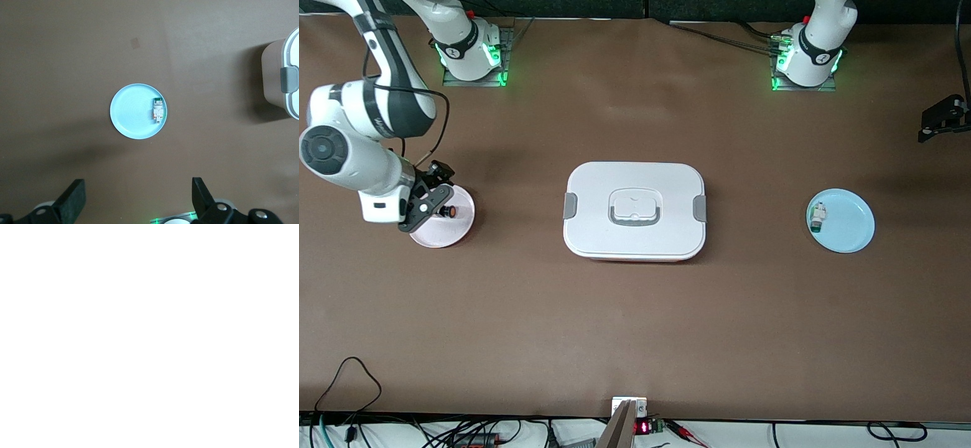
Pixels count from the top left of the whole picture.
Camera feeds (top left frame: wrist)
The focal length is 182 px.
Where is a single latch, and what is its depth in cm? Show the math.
Pixel: (282, 77)
Edge pixels: (289, 66), (289, 92)
Size in the image = 92 − 66 = 26 px
Actual size ≈ 6.5 cm
Depth = focal length × actual size ÷ size in the image = 182 × 6.5 ÷ 26 = 45.5 cm
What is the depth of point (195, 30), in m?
0.55
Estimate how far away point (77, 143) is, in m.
0.62
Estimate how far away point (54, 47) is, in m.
0.56
